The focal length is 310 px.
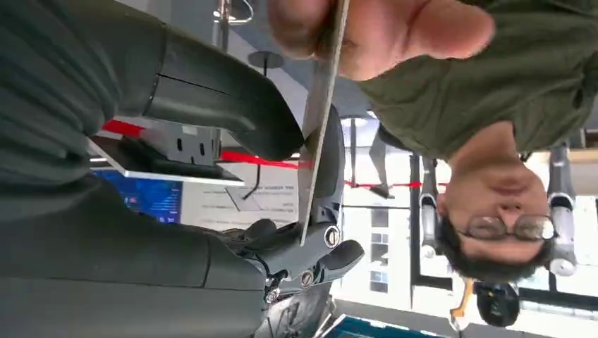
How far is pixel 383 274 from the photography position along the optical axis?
4538mm

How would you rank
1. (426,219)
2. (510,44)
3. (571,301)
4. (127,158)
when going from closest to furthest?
(510,44) < (127,158) < (426,219) < (571,301)

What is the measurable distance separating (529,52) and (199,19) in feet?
3.521

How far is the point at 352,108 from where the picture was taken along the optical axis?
334.4 cm

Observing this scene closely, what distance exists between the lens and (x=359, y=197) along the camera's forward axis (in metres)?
4.989

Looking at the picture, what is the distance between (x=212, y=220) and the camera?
17.970 feet

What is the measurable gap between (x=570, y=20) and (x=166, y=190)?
6.226 meters

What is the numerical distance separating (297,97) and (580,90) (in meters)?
2.636

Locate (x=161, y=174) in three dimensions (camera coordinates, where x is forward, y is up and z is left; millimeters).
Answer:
(946, -12, 428)

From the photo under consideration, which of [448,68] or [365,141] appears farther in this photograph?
[365,141]

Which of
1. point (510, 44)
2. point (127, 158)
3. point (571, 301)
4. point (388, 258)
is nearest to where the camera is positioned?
point (510, 44)

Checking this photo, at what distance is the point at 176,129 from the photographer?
1.052 metres

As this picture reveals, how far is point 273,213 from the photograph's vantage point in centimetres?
494.0

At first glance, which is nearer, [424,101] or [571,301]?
[424,101]

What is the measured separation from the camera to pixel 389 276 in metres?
4.492

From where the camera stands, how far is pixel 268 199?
199.44 inches

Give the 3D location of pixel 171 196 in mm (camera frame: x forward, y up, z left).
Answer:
(5877, -498, 2469)

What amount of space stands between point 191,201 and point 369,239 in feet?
11.039

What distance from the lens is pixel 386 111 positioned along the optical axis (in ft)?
1.918

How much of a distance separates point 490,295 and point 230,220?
4.314 metres

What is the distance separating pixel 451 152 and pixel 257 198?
185.50 inches

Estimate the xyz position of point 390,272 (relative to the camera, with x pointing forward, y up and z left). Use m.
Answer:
(4.500, -1.509, -1.341)
